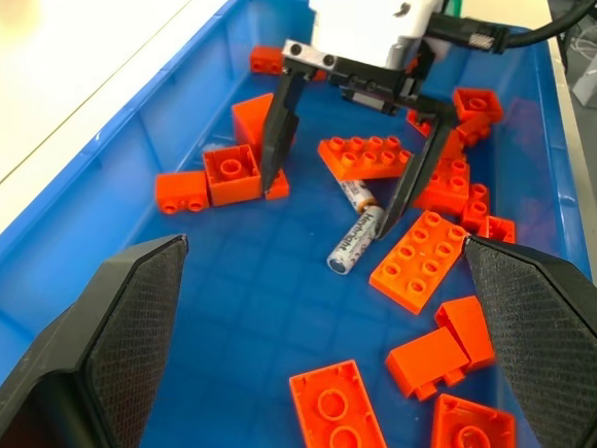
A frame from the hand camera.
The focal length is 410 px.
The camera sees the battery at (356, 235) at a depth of 0.218 m.
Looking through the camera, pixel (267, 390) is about 0.178 m away.
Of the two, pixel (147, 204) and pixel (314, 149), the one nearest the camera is pixel (147, 204).
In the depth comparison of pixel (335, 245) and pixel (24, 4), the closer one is pixel (335, 245).
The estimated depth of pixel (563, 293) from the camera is 0.070 m.
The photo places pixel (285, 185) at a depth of 0.241 m.
